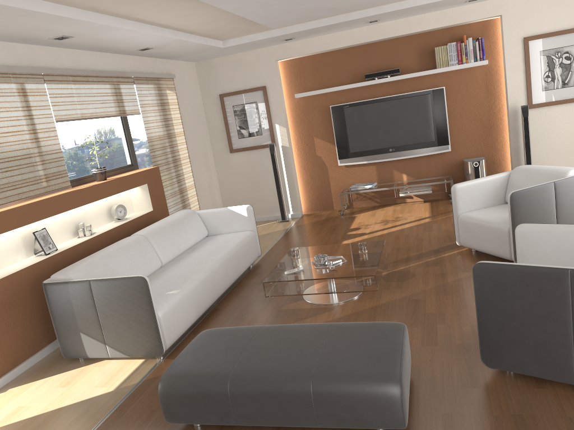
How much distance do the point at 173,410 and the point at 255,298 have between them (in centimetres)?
192

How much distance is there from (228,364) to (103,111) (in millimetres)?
3552

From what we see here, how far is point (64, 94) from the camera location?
464 centimetres

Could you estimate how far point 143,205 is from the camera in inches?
226

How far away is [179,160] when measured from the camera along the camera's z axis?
662cm

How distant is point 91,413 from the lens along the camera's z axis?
119 inches

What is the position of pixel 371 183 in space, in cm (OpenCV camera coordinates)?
(122, -46, 717)

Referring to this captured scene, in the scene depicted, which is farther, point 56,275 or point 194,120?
point 194,120

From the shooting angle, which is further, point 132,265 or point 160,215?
point 160,215

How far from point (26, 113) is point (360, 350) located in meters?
3.42

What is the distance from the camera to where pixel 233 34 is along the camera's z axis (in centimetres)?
608

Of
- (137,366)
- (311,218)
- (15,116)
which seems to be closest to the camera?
(137,366)

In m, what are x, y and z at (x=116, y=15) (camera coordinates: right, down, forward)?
(-1.42, -1.67, 4.16)

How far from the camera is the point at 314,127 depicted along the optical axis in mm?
7413

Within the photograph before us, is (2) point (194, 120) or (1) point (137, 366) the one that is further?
(2) point (194, 120)

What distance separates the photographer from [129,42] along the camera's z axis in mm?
4985

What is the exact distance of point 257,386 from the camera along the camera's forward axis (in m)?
2.46

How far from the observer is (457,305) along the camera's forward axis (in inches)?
144

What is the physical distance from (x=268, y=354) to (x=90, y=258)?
200cm

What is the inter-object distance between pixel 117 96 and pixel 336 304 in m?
3.34

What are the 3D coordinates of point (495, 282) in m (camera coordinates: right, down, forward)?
(1.08, 0.35, 2.56)

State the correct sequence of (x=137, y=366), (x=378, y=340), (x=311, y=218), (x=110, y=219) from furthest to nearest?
(x=311, y=218), (x=110, y=219), (x=137, y=366), (x=378, y=340)

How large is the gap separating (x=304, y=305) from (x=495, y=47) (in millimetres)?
4606
